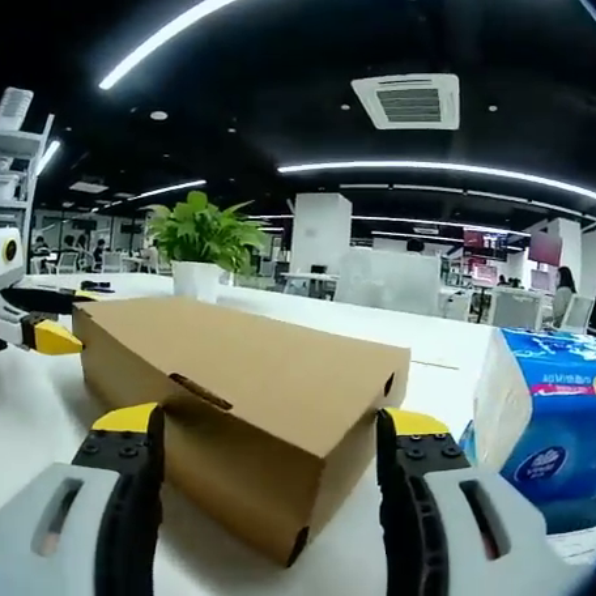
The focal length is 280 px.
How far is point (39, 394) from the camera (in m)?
0.21
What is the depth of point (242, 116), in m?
2.86
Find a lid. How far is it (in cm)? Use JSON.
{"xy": [301, 383], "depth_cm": 11.5}
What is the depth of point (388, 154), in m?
3.20
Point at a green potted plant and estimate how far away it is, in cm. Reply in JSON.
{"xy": [205, 242], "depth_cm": 74.9}
